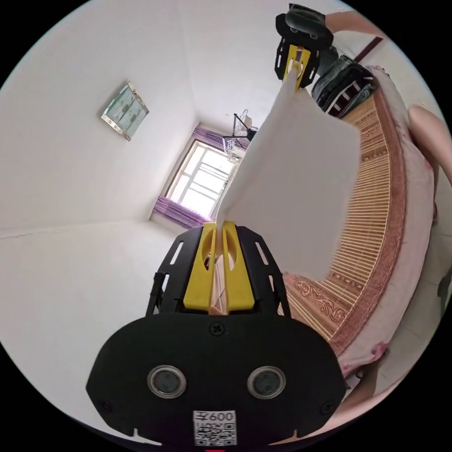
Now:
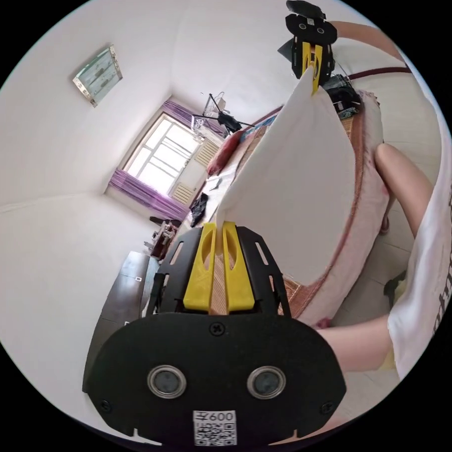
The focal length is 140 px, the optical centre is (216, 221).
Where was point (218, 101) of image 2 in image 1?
[243, 119]
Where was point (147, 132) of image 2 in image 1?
[184, 160]
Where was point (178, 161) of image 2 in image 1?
[217, 184]
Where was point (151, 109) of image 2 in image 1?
[183, 138]
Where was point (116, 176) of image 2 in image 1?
[160, 203]
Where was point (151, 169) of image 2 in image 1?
[192, 194]
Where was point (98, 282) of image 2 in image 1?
[140, 302]
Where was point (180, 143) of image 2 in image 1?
[217, 167]
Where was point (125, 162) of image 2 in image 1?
[166, 190]
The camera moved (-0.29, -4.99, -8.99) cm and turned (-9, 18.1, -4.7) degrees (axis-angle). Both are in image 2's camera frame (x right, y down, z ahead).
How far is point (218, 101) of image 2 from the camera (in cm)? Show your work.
In image 1: (243, 119)
Lens distortion: too large to triangulate
Depth by eye ≈ 303.5 cm
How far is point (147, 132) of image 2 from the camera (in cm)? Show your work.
In image 1: (184, 160)
Lens distortion: too large to triangulate
Depth by eye ≈ 442.0 cm
